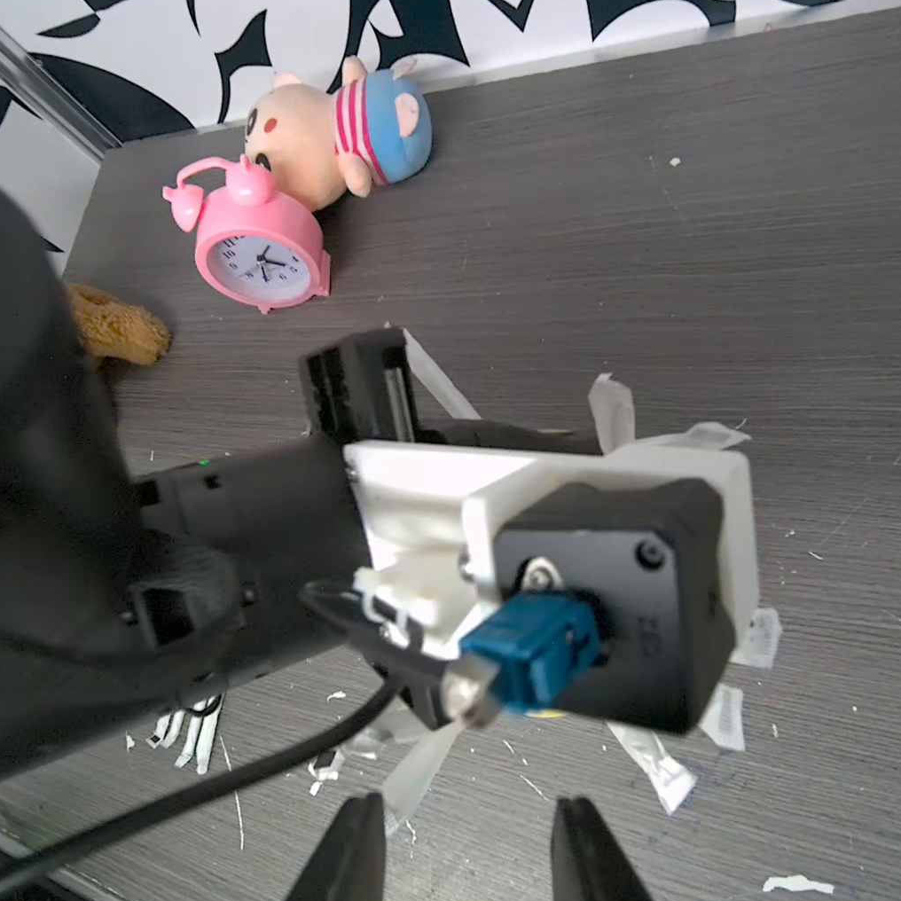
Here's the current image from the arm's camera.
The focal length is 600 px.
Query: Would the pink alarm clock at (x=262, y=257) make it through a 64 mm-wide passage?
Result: no
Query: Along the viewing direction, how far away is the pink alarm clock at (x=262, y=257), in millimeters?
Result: 506 mm, roughly.
